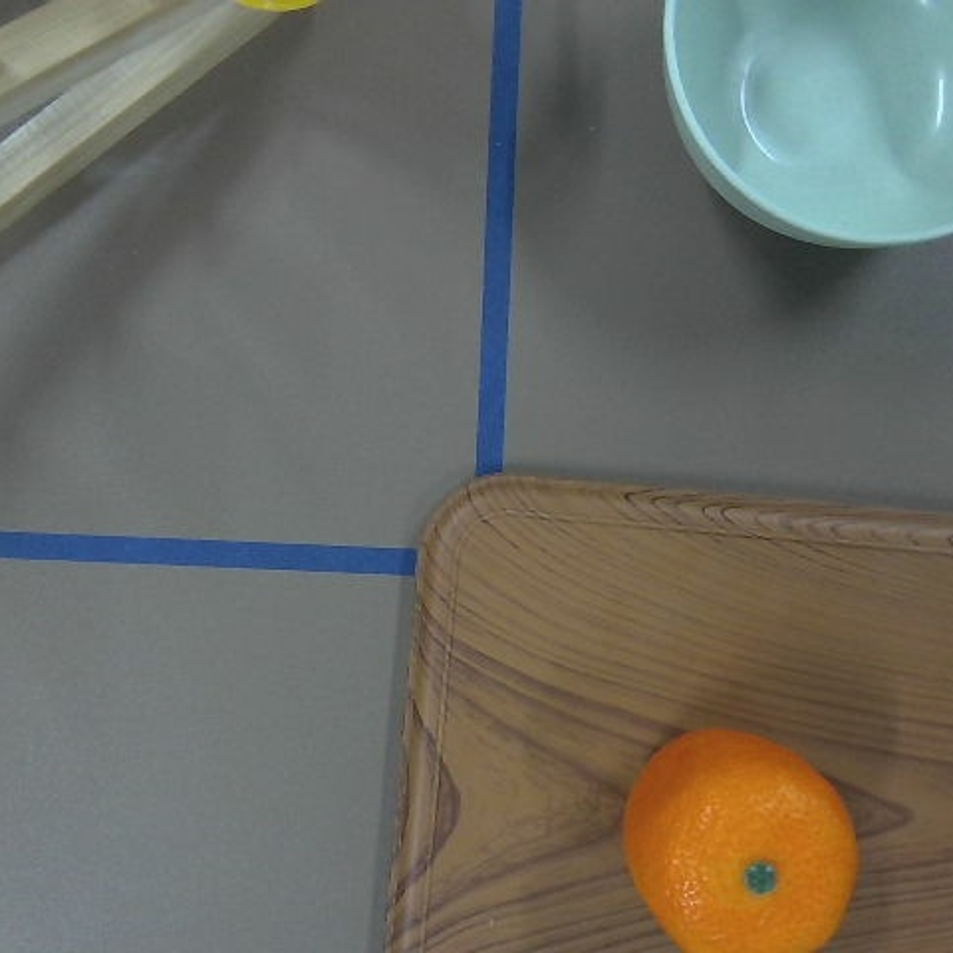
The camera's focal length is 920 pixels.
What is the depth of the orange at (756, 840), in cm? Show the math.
Actual span ≈ 7.0 cm
Edge pixels: (624, 840), (854, 840)
Span in the image = 854 − 624 = 230 px
Distance from the camera = focal length × actual span ÷ span in the image = 920 × 7.0 ÷ 230 = 28.0 cm
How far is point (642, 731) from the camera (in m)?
0.322
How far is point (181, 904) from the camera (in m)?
0.337
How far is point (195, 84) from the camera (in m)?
0.340
